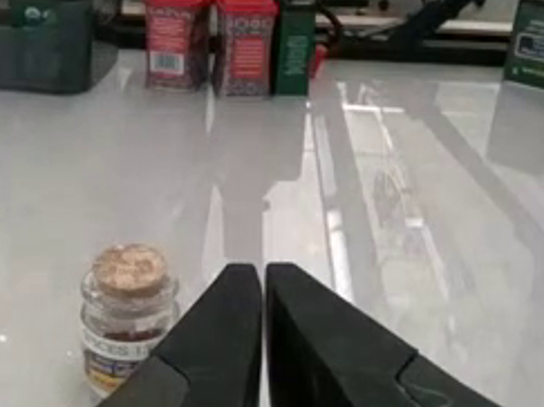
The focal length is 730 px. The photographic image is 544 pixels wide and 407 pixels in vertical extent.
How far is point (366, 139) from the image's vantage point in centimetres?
57.0

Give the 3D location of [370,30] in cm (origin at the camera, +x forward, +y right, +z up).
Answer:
(75.3, 9.9, 17.9)

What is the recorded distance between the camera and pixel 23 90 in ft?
1.972

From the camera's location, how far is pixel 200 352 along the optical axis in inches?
2.98

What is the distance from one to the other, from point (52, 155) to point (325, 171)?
194 mm

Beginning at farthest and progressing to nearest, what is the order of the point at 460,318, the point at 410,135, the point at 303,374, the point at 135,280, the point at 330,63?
the point at 330,63 → the point at 410,135 → the point at 460,318 → the point at 135,280 → the point at 303,374

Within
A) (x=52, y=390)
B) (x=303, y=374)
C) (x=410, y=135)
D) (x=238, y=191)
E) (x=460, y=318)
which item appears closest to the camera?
(x=303, y=374)

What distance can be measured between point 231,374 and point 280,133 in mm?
500

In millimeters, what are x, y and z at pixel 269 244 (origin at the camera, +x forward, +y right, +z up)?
(425, -3, -24)

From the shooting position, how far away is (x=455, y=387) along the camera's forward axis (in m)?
0.071

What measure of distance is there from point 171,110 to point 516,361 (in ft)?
1.115

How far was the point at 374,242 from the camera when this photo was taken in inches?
17.24

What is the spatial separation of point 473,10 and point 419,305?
0.523 m

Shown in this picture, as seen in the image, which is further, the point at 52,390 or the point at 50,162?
the point at 50,162

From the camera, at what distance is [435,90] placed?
67.8 cm

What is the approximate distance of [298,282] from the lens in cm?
10.0

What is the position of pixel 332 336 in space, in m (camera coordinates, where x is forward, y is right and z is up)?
(0.081, 0.006, -0.014)

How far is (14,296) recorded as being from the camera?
36.1 centimetres

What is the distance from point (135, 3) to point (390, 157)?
0.319 m

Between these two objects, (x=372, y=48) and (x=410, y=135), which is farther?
(x=372, y=48)

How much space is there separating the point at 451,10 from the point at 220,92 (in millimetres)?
261

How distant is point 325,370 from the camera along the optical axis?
2.92 inches

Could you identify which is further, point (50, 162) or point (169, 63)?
point (169, 63)
